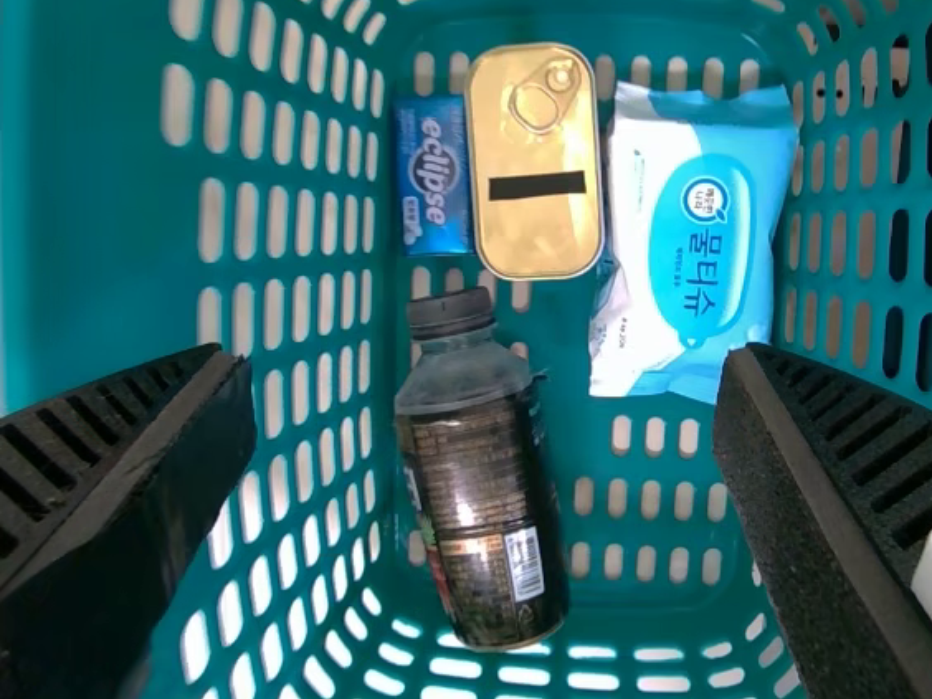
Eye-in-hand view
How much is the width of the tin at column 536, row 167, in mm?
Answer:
57mm
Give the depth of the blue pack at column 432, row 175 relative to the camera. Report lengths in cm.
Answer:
31.2cm
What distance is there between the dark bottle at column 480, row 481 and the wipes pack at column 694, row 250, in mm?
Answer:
138mm
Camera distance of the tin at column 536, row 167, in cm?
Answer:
28.4cm
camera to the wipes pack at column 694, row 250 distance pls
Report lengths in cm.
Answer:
28.0cm
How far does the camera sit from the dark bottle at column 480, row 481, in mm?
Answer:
282mm
